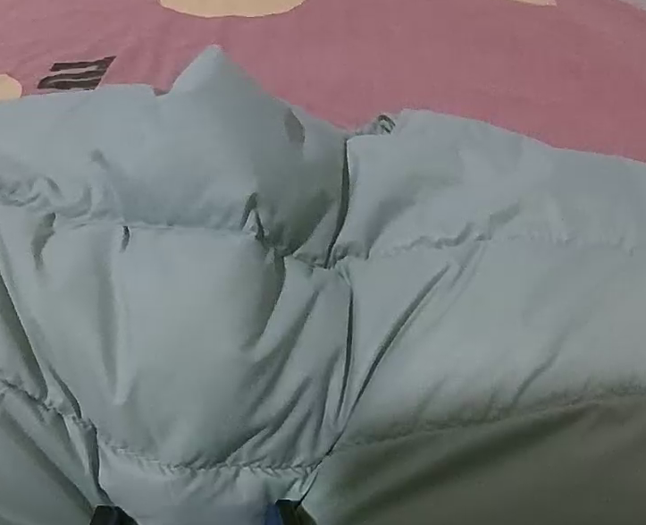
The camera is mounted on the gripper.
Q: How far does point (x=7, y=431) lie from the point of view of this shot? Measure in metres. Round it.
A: 0.09
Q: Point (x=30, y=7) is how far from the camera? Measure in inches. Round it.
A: 16
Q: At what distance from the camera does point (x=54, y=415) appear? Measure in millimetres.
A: 96
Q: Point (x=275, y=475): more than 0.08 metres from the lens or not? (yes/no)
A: Yes
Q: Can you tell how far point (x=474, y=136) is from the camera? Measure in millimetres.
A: 169
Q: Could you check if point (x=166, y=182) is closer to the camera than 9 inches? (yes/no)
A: Yes
